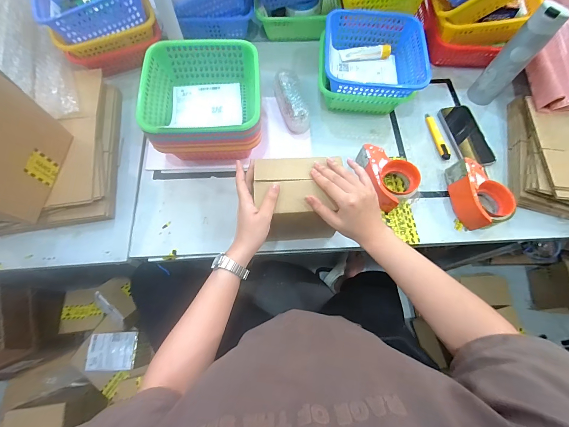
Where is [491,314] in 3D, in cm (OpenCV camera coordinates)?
(25.5, 12.4, 34.1)

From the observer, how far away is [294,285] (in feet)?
2.08

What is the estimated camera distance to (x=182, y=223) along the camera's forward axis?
1.901 feet

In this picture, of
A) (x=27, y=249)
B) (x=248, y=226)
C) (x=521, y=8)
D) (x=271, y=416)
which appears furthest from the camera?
(x=521, y=8)

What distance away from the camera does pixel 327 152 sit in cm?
64.1

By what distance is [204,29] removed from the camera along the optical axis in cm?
72.3

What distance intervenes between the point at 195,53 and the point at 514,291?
166.6 centimetres

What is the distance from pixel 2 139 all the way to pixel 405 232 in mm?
725

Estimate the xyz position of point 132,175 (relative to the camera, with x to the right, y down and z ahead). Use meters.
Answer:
(-0.337, -0.084, 0.614)

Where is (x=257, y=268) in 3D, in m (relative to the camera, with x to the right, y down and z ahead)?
(-0.062, 0.128, 0.642)

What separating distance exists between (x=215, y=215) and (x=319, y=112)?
0.37 m

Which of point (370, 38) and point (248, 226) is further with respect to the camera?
point (370, 38)

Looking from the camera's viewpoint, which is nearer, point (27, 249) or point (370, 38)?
point (27, 249)

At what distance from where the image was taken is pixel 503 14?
66.0cm

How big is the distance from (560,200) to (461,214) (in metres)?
0.18

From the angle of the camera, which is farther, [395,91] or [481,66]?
[481,66]

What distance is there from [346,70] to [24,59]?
736mm

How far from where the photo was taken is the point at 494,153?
662mm

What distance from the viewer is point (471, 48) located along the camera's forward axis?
70.0cm

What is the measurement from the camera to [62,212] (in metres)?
0.54

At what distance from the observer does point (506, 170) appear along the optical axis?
2.099ft

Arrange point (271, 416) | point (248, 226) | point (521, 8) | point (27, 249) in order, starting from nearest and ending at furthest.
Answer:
1. point (271, 416)
2. point (248, 226)
3. point (27, 249)
4. point (521, 8)

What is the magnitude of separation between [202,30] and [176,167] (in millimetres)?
391
